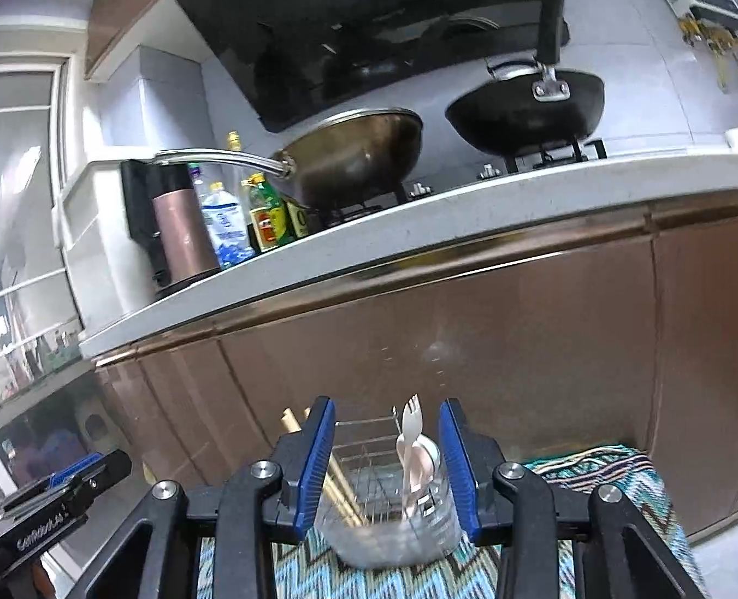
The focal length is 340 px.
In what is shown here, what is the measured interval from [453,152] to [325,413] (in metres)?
0.850

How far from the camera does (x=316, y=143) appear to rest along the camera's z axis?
495 millimetres

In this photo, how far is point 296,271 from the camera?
0.371m

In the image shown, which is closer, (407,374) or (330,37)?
(407,374)

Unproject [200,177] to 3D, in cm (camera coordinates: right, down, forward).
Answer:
(-39.7, -29.0, 68.6)

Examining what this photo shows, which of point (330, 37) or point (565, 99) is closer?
point (565, 99)

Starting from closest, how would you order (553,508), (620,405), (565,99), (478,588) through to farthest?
(553,508) → (478,588) → (620,405) → (565,99)

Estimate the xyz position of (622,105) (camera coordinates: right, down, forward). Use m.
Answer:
(0.678, -0.551, 0.608)

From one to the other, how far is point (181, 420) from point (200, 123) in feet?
3.052

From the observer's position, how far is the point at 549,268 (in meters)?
0.297

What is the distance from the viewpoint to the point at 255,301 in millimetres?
406

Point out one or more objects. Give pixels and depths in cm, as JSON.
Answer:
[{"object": "jar", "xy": [396, 526], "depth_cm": 25.0}, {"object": "spork", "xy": [411, 439], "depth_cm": 25.9}]

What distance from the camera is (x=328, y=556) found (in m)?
0.308

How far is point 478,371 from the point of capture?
0.351 metres

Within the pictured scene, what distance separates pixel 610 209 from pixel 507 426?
0.897ft

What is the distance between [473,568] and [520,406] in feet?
0.630

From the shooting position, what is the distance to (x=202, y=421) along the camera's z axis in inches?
20.64

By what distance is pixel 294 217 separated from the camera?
88.1 cm
